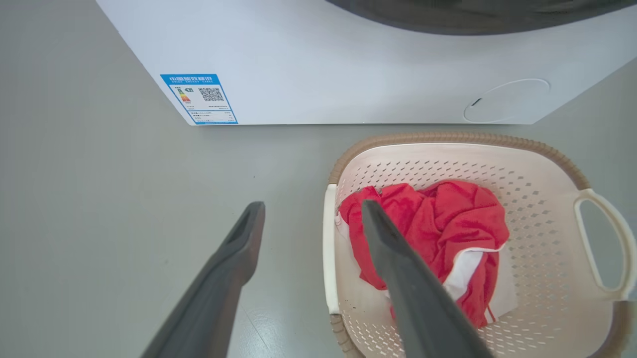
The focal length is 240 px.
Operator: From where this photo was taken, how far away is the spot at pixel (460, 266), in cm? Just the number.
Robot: 26.5
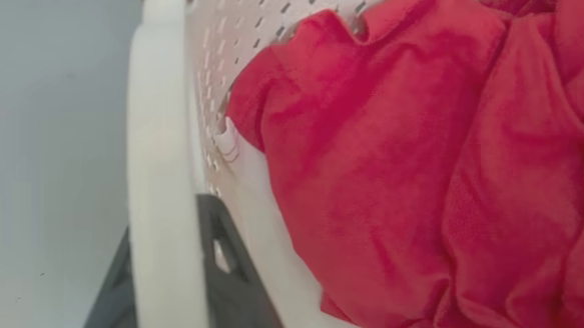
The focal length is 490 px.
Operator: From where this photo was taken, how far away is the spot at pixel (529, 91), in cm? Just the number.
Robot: 18.0
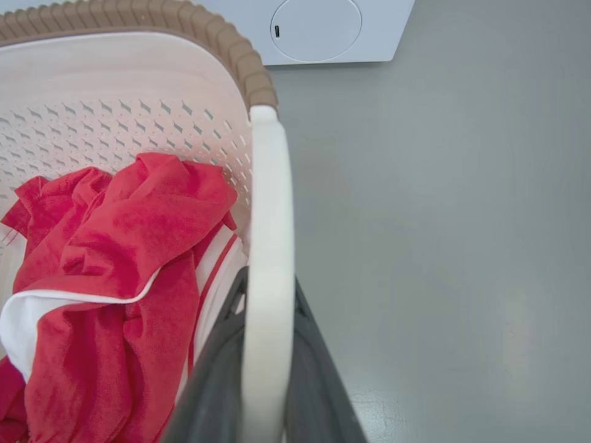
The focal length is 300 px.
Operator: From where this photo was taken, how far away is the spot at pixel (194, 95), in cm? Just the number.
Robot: 15.1
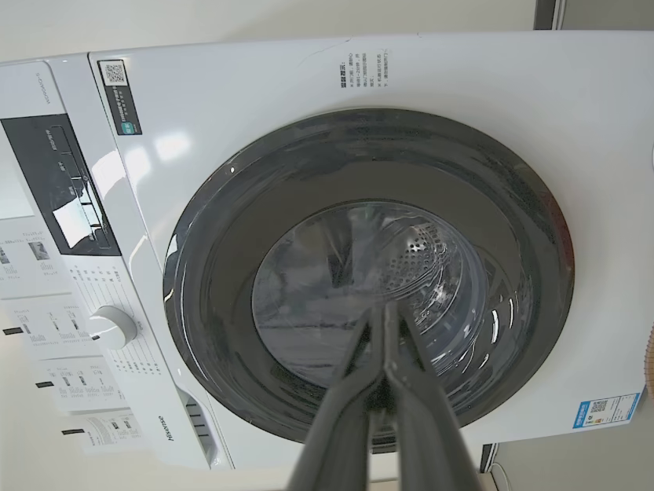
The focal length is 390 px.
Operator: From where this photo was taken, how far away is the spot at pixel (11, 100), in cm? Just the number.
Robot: 47.9
